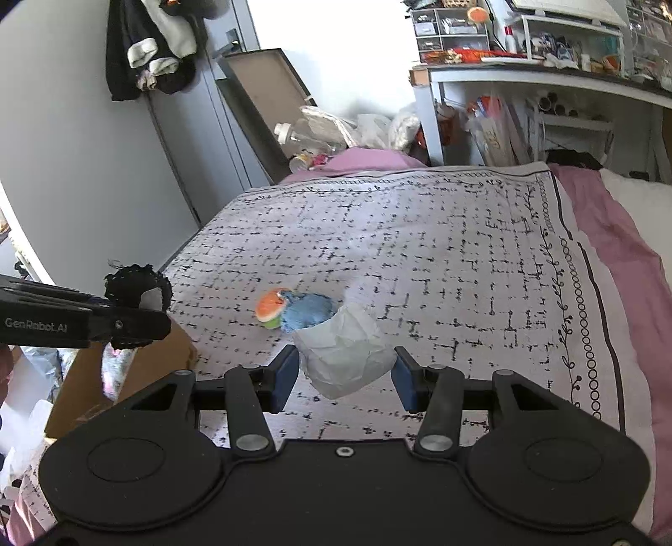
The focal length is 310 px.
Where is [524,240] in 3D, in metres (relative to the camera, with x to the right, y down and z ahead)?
(0.261, -0.053, 0.402)

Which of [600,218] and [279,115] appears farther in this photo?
[279,115]

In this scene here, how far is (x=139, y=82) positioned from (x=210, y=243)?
114.3 cm

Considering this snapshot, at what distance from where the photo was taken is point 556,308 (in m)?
0.294

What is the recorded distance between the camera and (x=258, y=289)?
46.7 cm

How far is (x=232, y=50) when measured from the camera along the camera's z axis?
100.7cm

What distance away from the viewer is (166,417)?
59 millimetres

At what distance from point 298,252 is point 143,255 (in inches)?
52.37

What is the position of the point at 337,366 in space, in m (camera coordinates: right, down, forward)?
(-0.003, 0.037, 0.124)

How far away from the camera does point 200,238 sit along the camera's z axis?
2.134 ft

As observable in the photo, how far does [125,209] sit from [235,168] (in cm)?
62.0

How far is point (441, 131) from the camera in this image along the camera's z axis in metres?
0.784

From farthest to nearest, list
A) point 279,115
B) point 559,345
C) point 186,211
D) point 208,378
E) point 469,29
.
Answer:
point 186,211 → point 279,115 → point 469,29 → point 208,378 → point 559,345

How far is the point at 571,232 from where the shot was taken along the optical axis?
0.389 m

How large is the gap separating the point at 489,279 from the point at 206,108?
1.464 m

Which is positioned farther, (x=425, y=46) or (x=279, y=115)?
(x=279, y=115)

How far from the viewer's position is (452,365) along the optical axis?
0.925 ft
